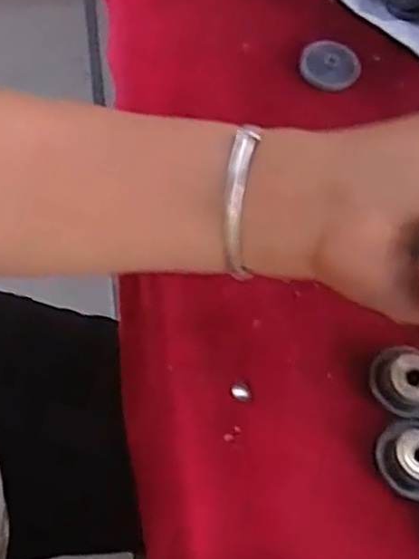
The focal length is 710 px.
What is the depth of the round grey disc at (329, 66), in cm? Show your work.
Opposite edges: (298, 66), (361, 66)
Real size ≈ 3.8 cm
Size in pixels = 361 - 298 = 63 px
Depth = focal length · real size / size in pixels = 710 · 3.8 / 63 = 42.8 cm
